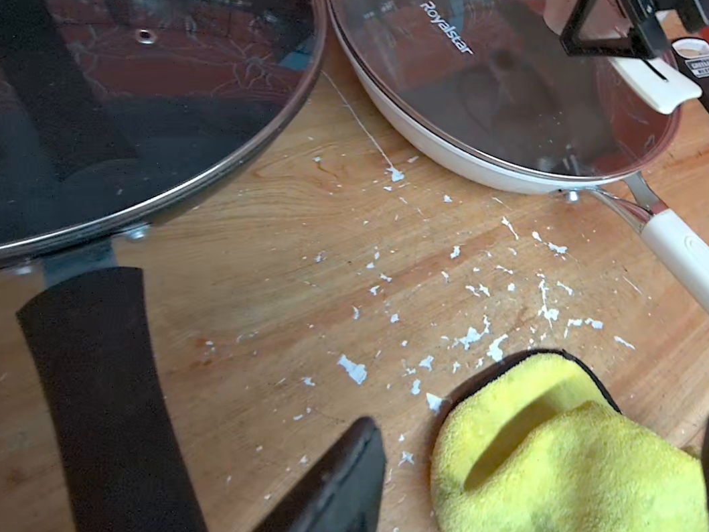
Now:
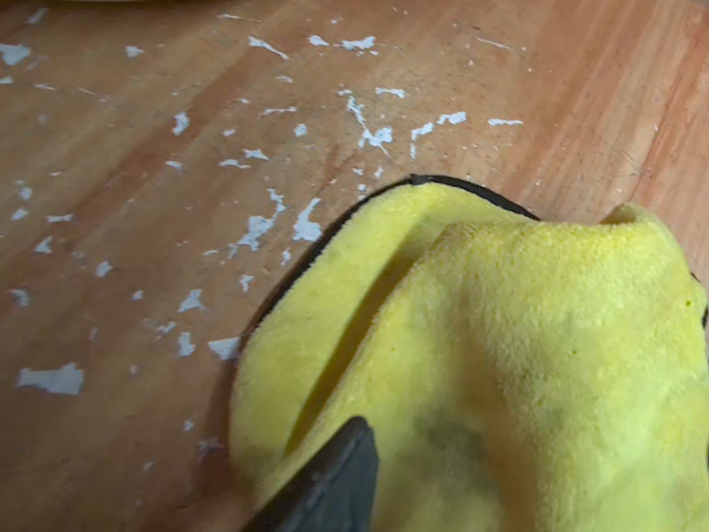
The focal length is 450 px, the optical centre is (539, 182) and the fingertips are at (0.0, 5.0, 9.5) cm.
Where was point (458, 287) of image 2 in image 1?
[589, 443]
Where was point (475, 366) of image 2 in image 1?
[584, 499]
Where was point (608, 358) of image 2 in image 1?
out of view
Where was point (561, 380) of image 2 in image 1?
out of view
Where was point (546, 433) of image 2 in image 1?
out of view
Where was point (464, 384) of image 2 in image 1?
[570, 507]
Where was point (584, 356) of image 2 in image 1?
[652, 529]
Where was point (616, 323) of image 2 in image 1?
[675, 520]
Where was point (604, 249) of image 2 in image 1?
[686, 470]
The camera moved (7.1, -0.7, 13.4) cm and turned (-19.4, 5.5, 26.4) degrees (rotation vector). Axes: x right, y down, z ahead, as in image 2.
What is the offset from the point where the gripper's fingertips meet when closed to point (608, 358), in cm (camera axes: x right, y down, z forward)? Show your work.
In image 1: out of view, so can't triangulate
Depth by eye ≈ 15.0 cm
Right of the camera ≈ 2.3 cm
Down from the camera ≈ 5.5 cm
Offset = (right, down, depth) - fingertips = (2.3, 5.5, 15.0) - (0.0, 5.0, 9.5) = (2.3, 0.5, 5.5) cm
Would the fingertips close on that exact spot? no
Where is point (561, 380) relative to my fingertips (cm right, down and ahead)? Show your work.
In image 1: out of view, so can't triangulate
Depth by eye ≈ 14.3 cm
Right of the camera ≈ 0.7 cm
Down from the camera ≈ 5.9 cm
Offset = (right, down, depth) - fingertips = (0.7, 5.9, 14.3) - (0.0, 5.0, 9.5) = (0.7, 0.9, 4.8) cm
Would the fingertips close on that exact spot? no
